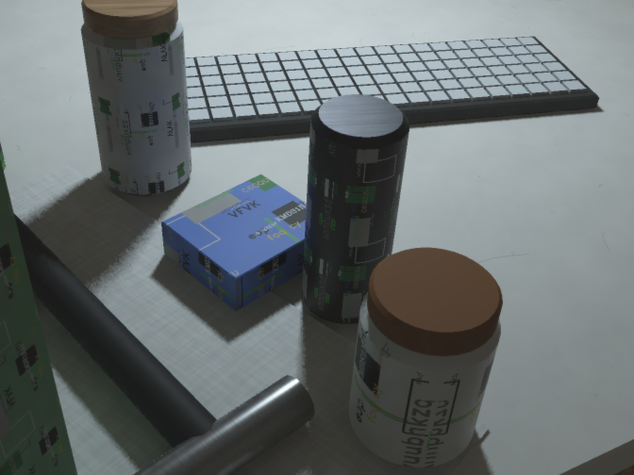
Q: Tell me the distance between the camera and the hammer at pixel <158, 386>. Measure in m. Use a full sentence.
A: The estimated depth of the hammer at pixel <158, 386> from the camera is 0.399m.
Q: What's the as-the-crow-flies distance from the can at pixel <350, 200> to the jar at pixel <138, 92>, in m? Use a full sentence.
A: The vector from the can at pixel <350, 200> to the jar at pixel <138, 92> has a length of 0.183m.
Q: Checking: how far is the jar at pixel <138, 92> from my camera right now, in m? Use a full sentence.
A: The distance between the lens and the jar at pixel <138, 92> is 0.513m.
